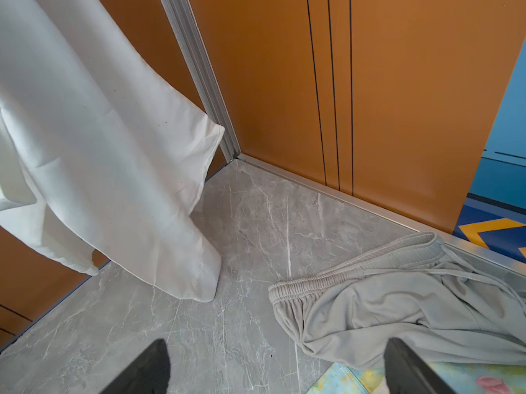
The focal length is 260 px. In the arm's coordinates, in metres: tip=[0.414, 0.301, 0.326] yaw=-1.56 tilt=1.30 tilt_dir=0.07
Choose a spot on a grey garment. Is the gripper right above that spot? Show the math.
Grey garment: at (406, 291)
Spot straight below the gripper: below the image
Gap right in the image ≈ 0.135 m
Gap up in the image ≈ 0.155 m
Image right, in the arm's axes = (cos(yaw), sin(yaw)) = (cos(-1.56), sin(-1.56)) = (0.011, -1.000)
Image up, in the arm's axes = (-sin(yaw), cos(yaw)) = (1.000, 0.011)
Move = gap right · image right + gap up · image up = 0.135 · (0.011, -1.000) + 0.155 · (1.000, 0.011) = (0.156, -0.133) m
Goal = tip + move = (0.414, 0.301) + (0.156, -0.133) = (0.570, 0.168) m
Distance to move = √(0.156² + (-0.133)²) = 0.205 m
Lined up (within 0.02 m)? 0.205 ≥ 0.02, so no
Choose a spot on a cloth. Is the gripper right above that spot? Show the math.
Cloth: at (21, 107)
Spot straight below the gripper: below the image
Gap right in the image ≈ -0.205 m
Gap up in the image ≈ 0.179 m
Image right, in the arm's axes = (cos(yaw), sin(yaw)) = (cos(-1.56), sin(-1.56)) = (0.011, -1.000)
Image up, in the arm's axes = (-sin(yaw), cos(yaw)) = (1.000, 0.011)
Move = gap right · image right + gap up · image up = -0.205 · (0.011, -1.000) + 0.179 · (1.000, 0.011) = (0.177, 0.207) m
Goal = tip + move = (0.414, 0.301) + (0.177, 0.207) = (0.591, 0.508) m
Distance to move = √(0.177² + 0.207²) = 0.272 m
Lined up (within 0.02 m)? 0.272 ≥ 0.02, so no
